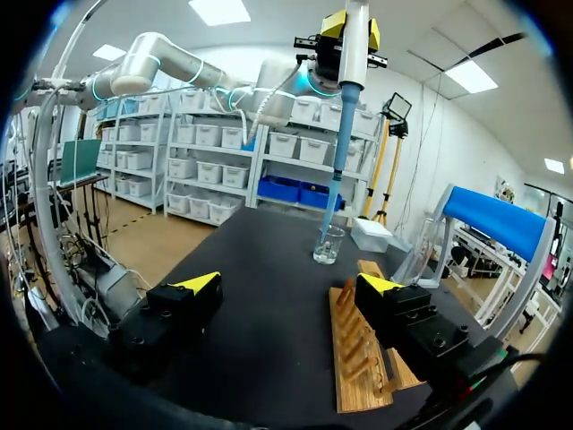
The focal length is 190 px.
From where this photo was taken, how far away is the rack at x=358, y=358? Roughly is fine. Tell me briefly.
The camera sees the rack at x=358, y=358 at a depth of 18 cm.
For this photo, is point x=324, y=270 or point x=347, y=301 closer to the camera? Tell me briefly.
Between point x=324, y=270 and point x=347, y=301, the lens is nearest to point x=347, y=301.
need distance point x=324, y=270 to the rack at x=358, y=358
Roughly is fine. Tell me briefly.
Measured in 3D, the distance from point x=324, y=270 to the rack at x=358, y=358 is 24 cm.
